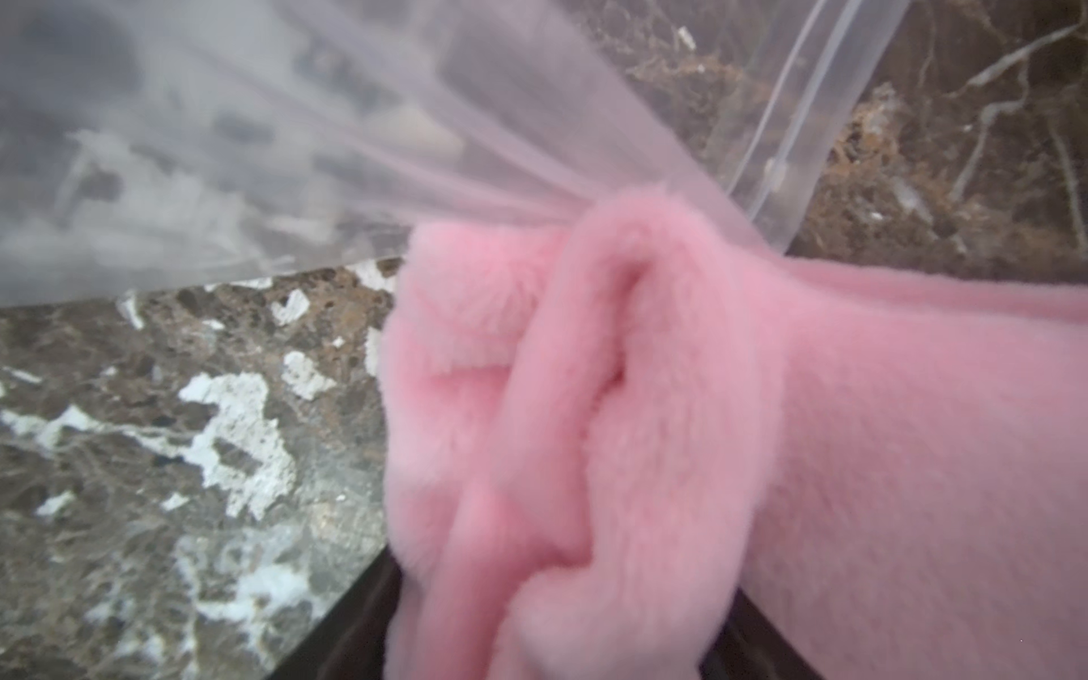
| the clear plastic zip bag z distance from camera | 0.097 metres. |
